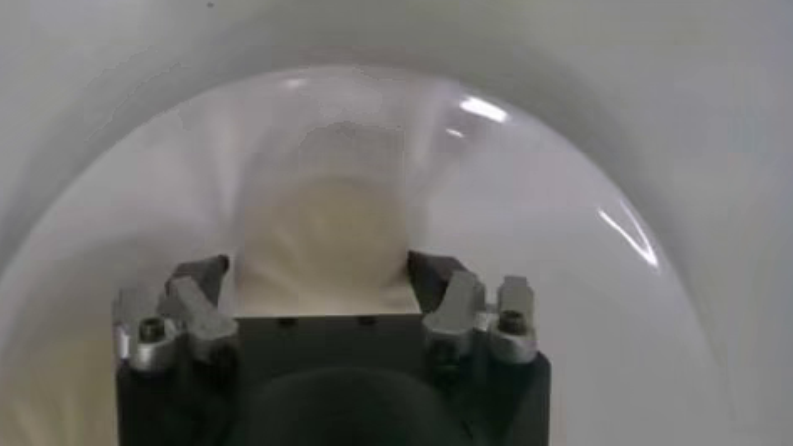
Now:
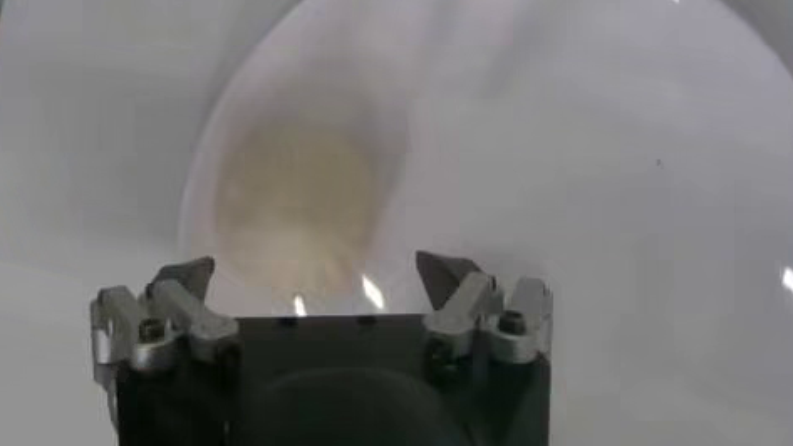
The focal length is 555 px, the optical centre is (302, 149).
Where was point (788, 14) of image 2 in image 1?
[604, 110]
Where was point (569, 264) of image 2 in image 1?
hidden
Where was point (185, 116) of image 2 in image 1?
out of view
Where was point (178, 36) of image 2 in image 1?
out of view
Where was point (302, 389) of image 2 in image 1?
on the gripper
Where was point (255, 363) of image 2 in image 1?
on the gripper
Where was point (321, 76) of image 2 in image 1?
[114, 258]
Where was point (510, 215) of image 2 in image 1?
hidden
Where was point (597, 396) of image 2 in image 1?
out of view
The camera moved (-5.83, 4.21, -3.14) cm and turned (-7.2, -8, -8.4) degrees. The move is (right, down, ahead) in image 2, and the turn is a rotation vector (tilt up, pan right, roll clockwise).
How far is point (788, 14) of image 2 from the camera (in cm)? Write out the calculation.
Match in image 1: (604, 110)
Lens distortion: small
With the camera's turn undone = (604, 110) rotated by (7.2, 8, 8.4) degrees = (726, 88)
Parallax in y = 88 - 14 = 74 px
Pixels from centre = 88 - 149 = -61 px
Depth = (focal length * move down - pixels from centre * move ahead) / parallax = (555 * 4.21 - (-61) * (-3.14)) / 74 = (2336.55 - 191.54) / 74 = 2145.01 / 74 = 29.0 cm
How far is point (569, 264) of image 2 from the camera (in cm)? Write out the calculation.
Match in image 1: hidden, so can't triangulate
Depth ~ 28.5 cm
